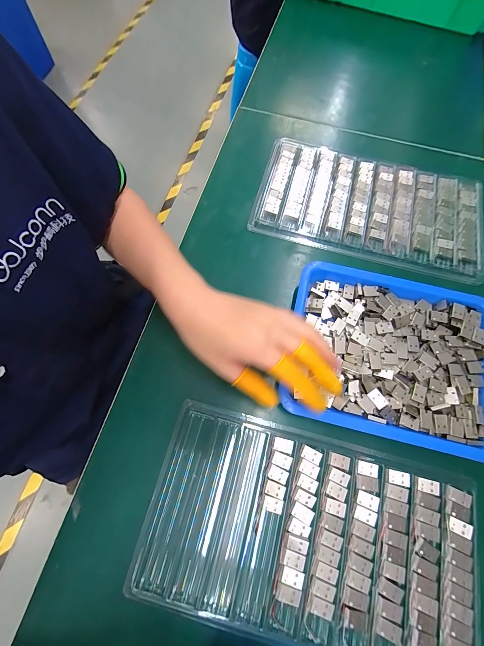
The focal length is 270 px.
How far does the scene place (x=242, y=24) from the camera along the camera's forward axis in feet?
3.062

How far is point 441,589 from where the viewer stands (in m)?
0.228

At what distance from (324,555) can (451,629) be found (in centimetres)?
11.2

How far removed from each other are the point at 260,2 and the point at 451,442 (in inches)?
47.06

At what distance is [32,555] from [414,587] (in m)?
1.134

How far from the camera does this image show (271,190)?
37.5cm

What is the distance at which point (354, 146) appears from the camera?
443mm

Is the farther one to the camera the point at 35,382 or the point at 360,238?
the point at 360,238

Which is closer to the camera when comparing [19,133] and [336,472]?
[19,133]

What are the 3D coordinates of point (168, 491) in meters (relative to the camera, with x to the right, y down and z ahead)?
(-0.070, 0.160, 0.258)

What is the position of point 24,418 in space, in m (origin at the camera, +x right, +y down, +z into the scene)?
(-0.201, 0.088, 0.252)

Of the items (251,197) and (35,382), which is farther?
(251,197)

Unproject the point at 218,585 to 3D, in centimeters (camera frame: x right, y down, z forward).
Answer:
(-2.0, 22.4, 23.0)

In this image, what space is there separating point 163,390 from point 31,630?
219 millimetres

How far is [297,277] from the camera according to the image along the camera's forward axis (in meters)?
0.335

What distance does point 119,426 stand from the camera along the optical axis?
0.980ft

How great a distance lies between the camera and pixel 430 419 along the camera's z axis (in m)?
0.267

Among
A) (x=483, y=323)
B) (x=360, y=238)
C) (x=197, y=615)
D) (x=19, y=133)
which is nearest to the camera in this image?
(x=19, y=133)

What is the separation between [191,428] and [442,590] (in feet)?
0.844

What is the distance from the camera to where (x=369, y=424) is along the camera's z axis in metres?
0.259

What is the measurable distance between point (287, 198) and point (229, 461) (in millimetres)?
329

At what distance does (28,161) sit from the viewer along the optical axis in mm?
191

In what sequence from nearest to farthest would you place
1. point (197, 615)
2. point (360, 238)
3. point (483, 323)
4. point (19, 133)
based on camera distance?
1. point (19, 133)
2. point (197, 615)
3. point (483, 323)
4. point (360, 238)
